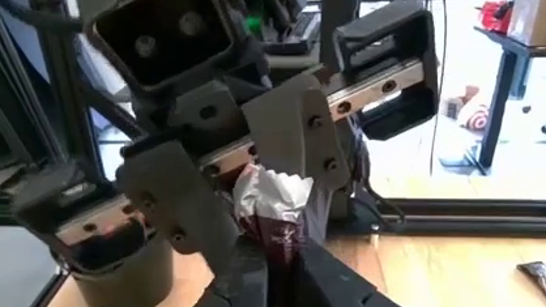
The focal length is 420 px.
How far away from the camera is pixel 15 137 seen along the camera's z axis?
2.654 meters

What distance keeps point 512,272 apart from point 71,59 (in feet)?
2.050

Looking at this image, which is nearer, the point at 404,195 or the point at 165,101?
the point at 165,101

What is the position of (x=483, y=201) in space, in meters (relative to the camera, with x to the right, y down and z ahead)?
(0.322, 0.075, 0.663)

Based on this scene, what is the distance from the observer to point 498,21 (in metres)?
2.499

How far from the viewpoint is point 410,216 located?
64.6 cm

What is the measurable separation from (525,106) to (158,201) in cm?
382.0

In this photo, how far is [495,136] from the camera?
2.638 metres

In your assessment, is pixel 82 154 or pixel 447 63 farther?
pixel 447 63

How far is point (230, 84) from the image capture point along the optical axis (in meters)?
0.171

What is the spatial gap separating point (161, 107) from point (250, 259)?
0.330ft

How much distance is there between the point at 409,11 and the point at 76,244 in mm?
167

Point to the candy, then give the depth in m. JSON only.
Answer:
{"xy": [272, 216], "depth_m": 0.101}

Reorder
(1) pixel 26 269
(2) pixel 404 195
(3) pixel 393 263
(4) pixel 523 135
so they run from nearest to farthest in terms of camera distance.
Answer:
(3) pixel 393 263, (2) pixel 404 195, (1) pixel 26 269, (4) pixel 523 135

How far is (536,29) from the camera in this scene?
2.088 m

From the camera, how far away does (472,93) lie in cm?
344.2

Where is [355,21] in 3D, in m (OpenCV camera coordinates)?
(0.032, -0.051, 0.170)

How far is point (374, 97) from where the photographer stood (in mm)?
180
